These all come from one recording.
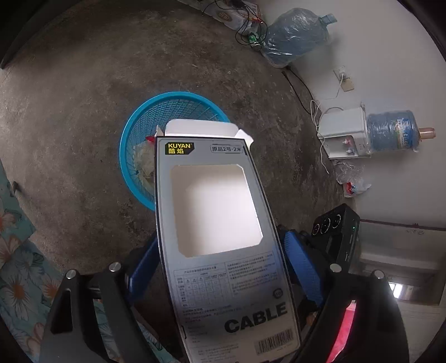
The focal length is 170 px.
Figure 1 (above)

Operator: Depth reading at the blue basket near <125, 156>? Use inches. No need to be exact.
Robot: about 10 inches
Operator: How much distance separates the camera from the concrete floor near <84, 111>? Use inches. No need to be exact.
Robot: about 14 inches
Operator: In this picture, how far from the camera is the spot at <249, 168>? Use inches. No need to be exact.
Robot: about 5 inches
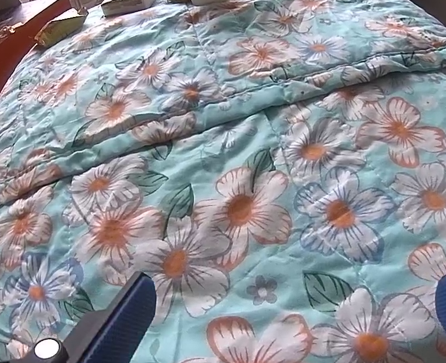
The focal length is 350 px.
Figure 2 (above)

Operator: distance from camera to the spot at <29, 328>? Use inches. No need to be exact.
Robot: about 7 inches
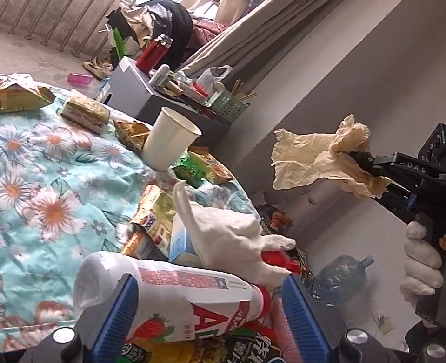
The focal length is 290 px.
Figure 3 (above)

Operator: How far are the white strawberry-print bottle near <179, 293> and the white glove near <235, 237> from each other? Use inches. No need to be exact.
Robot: about 4 inches
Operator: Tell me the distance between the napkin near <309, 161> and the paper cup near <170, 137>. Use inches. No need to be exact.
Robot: about 8 inches
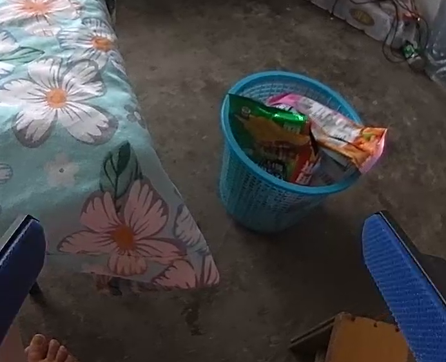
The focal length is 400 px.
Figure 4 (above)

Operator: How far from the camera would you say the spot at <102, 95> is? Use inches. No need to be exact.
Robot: about 9 inches
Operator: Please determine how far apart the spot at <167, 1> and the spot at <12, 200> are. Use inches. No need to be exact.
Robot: about 41 inches
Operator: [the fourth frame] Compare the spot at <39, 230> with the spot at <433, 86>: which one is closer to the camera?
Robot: the spot at <39, 230>
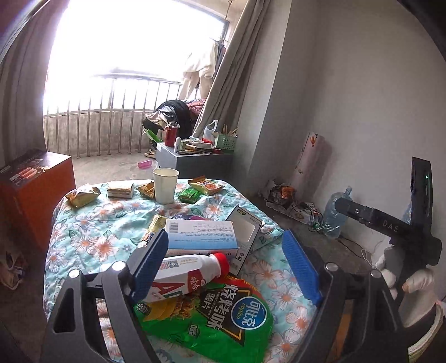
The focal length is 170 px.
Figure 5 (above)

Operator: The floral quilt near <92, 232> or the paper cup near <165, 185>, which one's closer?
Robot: the floral quilt
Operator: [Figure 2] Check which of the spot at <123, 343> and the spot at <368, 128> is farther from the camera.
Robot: the spot at <368, 128>
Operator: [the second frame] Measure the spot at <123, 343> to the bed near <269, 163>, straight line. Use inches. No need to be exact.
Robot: about 7 inches
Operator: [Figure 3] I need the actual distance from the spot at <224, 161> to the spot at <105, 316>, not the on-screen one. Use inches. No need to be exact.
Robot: about 59 inches
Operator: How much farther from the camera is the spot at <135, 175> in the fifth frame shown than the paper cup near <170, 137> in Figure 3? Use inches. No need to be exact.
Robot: 42 inches
